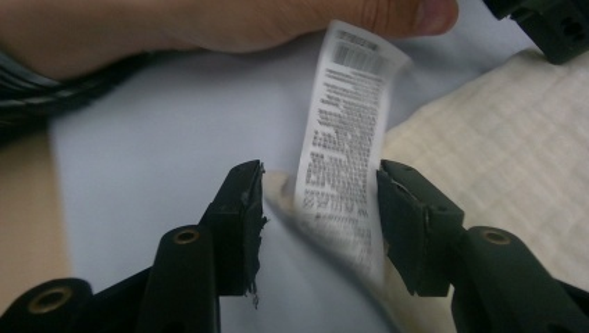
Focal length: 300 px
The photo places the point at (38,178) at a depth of 0.149 meters.
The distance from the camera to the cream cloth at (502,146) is 0.120 meters.
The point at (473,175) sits 0.116 meters from the camera.
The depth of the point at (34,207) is 0.142 meters.
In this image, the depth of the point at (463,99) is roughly 0.134 meters.
